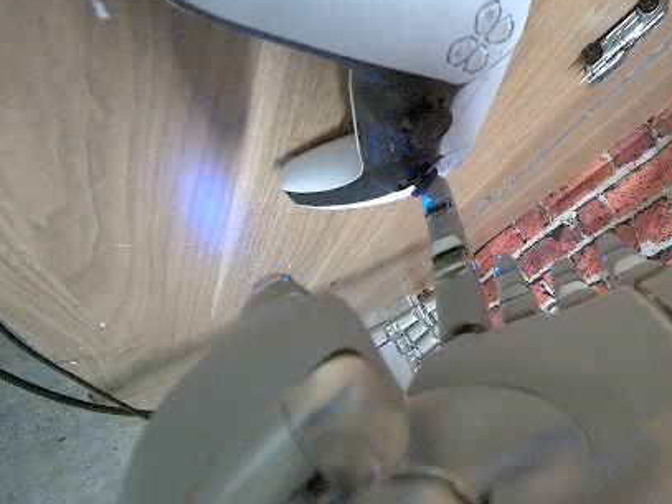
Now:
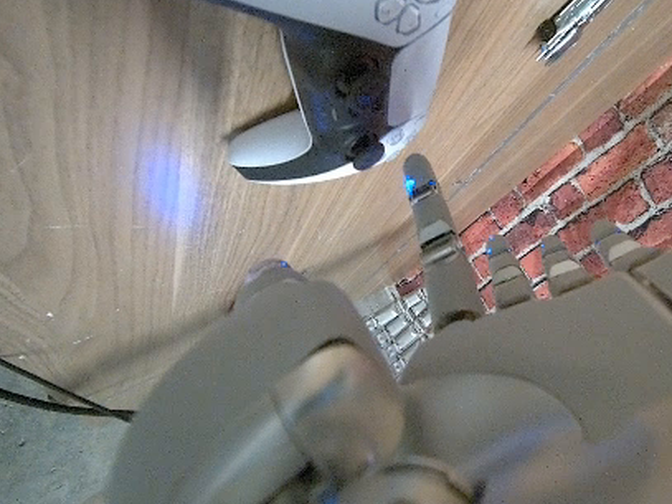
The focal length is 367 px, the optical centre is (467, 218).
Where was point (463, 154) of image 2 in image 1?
[496, 171]
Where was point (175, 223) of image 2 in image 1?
[223, 241]
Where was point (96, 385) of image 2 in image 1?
[134, 388]
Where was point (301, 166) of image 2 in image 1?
[351, 192]
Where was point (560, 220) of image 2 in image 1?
[587, 236]
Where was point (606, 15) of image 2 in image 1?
[652, 37]
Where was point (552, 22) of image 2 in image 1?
[598, 45]
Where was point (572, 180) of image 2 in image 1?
[600, 196]
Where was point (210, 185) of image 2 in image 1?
[259, 206]
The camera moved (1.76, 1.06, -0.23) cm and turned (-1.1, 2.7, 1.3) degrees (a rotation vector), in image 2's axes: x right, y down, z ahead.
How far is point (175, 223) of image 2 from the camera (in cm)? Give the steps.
Match in image 1: (223, 241)
Lens distortion: small
Without the rotation = (223, 241) rotated by (1.1, -2.7, -1.3) degrees = (198, 240)
Disparity in x = 198 - 175 = 23 px
Pixels from centre = 198 - 467 = -269 px
Depth = (focal length * move right - pixels from centre * move ahead) / disparity = (367 * 1.76 - (-269) * (-0.23)) / 23 = (645.92 - 61.87) / 23 = 584.05 / 23 = 25.4 cm
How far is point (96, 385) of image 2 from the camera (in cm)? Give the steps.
Match in image 1: (134, 388)
Lens distortion: small, but non-square pixels can throw off triangulation
Estimated depth: about 46.1 cm
